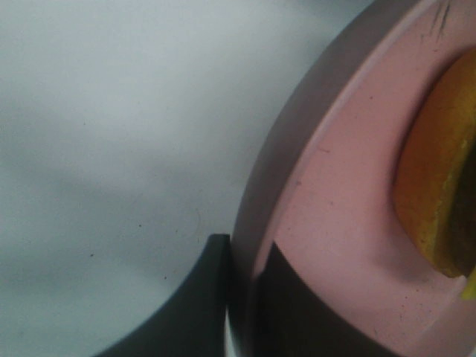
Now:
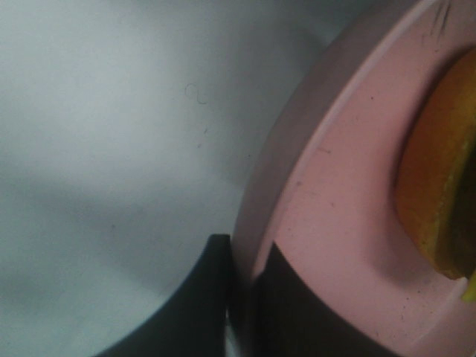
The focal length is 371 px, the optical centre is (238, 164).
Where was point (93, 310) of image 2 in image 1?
hidden
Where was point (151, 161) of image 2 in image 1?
hidden
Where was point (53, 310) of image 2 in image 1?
hidden
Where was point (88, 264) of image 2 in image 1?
hidden
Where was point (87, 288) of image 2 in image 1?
hidden
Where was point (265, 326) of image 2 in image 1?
on the gripper
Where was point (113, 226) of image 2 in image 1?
hidden
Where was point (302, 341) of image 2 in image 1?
on the gripper
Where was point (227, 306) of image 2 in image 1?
on the gripper
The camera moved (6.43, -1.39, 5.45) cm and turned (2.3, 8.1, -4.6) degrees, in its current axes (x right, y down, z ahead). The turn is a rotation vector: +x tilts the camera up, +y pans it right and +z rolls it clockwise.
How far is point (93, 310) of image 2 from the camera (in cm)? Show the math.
Match in image 1: hidden, so can't triangulate
Depth by eye: about 22.5 cm
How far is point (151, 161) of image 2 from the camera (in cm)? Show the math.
Match in image 1: hidden, so can't triangulate
Depth by eye: about 21.2 cm
